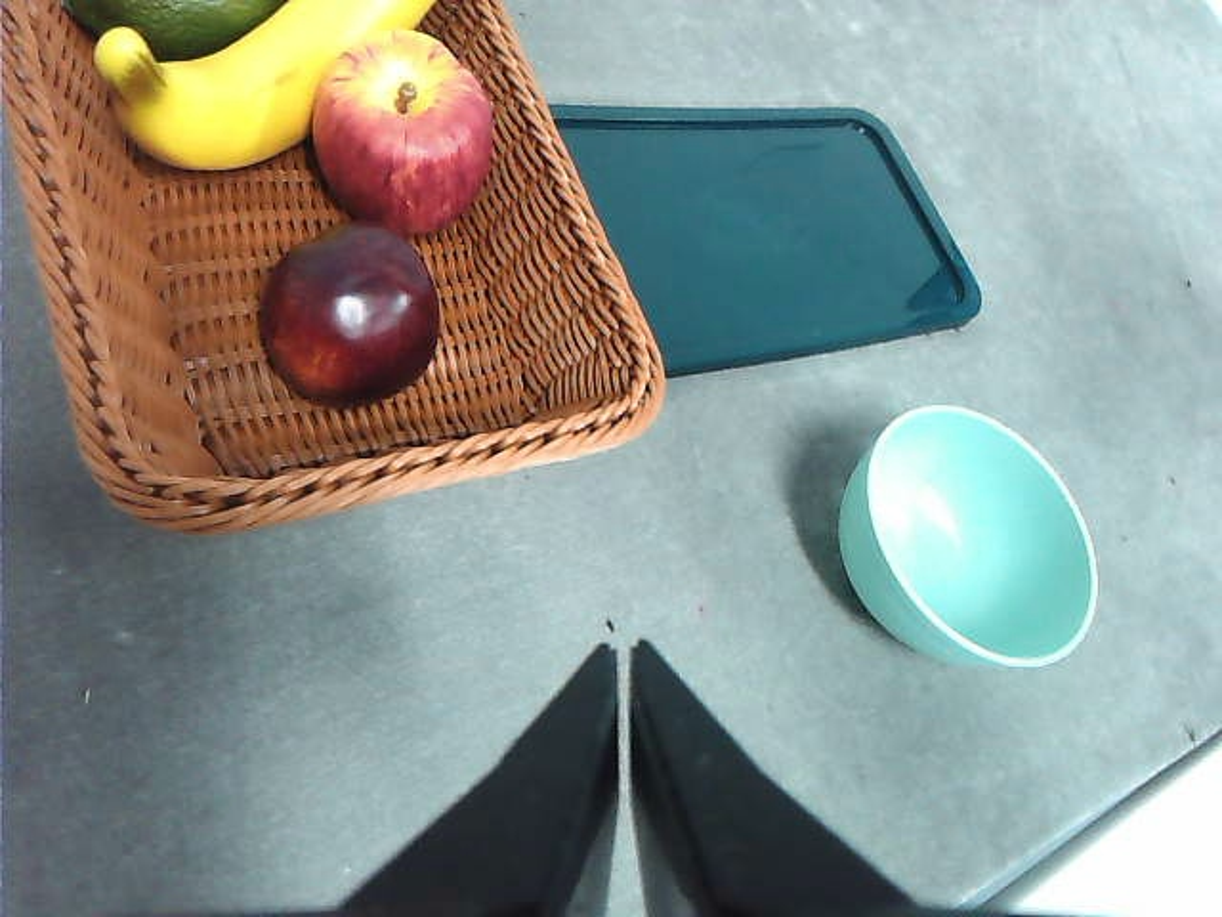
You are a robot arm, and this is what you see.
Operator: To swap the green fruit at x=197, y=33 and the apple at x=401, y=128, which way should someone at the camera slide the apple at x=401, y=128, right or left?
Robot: left
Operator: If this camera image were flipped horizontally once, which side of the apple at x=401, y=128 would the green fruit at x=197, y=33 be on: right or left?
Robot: right
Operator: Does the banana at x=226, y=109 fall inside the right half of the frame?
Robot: no
